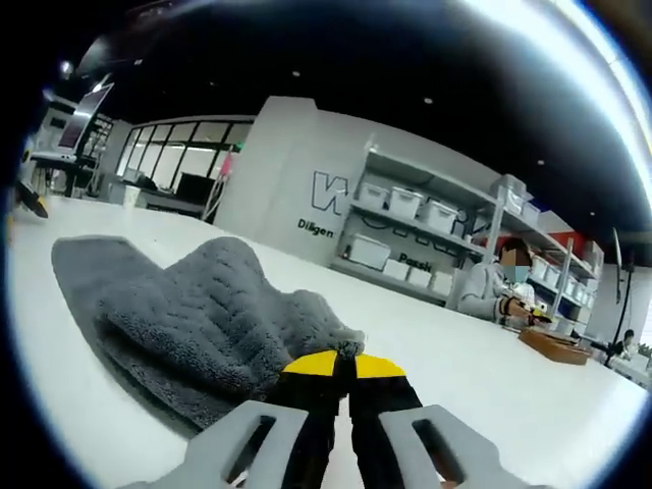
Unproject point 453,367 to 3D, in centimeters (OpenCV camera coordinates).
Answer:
(18.5, 18.1, 27.4)

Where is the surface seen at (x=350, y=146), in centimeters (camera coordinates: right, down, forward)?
(17.1, -139.3, 254.8)

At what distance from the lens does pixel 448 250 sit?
2.448m

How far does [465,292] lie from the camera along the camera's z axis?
1130 millimetres

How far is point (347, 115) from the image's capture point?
8.330ft

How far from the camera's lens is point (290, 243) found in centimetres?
264.6

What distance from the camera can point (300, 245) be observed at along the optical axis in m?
2.640

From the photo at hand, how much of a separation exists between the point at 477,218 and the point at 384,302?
2.484m

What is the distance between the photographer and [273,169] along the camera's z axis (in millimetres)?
2515

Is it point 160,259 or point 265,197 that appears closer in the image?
point 160,259

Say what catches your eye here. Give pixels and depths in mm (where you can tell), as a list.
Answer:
- bench [479,377]: 247 mm
- towel [194,312]

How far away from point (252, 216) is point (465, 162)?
9.702 ft

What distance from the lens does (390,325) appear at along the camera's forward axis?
414 millimetres

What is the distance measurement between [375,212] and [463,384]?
71.13 inches

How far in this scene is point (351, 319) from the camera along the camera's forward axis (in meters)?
0.382

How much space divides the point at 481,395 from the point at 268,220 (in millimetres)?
2730

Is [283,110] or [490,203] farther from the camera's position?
[283,110]

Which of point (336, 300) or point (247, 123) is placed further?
point (247, 123)
